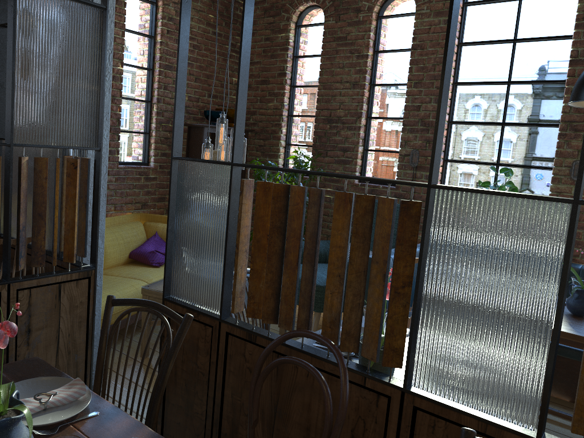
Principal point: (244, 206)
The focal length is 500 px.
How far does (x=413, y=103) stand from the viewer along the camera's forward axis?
445cm

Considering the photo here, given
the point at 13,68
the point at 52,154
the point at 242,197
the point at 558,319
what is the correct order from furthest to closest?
1. the point at 52,154
2. the point at 13,68
3. the point at 242,197
4. the point at 558,319

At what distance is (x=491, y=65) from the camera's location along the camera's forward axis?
4.29 meters

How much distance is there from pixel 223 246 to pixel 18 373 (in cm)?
81

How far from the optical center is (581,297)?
9.44 ft

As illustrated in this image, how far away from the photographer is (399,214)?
1446 millimetres

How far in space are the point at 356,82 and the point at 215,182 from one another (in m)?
3.27

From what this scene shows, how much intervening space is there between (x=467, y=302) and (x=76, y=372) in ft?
6.35

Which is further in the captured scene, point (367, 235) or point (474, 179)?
point (474, 179)

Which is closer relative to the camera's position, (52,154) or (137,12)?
(52,154)

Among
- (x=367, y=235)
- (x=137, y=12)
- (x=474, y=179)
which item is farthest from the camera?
(x=137, y=12)

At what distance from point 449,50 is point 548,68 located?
334 cm

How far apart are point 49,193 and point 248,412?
1622mm

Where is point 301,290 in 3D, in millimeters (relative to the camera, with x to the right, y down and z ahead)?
(195, 283, 1694)

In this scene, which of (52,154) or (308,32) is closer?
(52,154)

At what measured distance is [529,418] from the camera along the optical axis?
1.28 metres

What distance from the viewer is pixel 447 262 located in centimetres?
139

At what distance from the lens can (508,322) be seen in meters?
1.30

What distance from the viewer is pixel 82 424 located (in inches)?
52.8

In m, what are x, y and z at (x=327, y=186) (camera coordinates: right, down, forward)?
(0.83, -0.19, 5.04)

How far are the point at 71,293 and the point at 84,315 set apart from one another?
0.14 m

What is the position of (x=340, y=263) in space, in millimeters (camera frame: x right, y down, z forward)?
(304, 181, 1592)

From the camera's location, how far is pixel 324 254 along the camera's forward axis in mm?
4550
